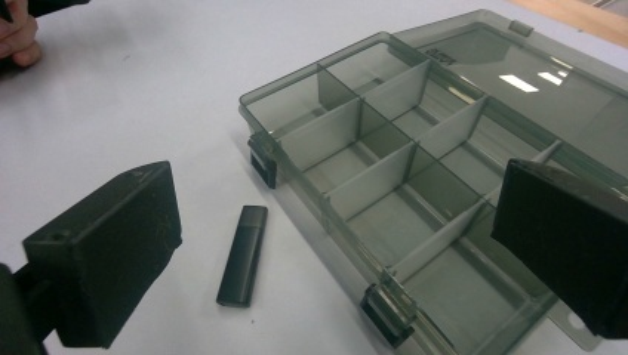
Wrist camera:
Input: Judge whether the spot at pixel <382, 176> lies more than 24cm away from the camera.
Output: nope
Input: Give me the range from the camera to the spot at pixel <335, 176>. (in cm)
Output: 21.8cm
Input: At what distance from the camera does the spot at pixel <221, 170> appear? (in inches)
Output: 9.0in
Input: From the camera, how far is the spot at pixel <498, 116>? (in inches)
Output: 7.9in
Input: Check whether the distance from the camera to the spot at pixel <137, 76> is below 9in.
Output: nope
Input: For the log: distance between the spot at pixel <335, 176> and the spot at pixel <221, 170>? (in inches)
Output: 3.2in
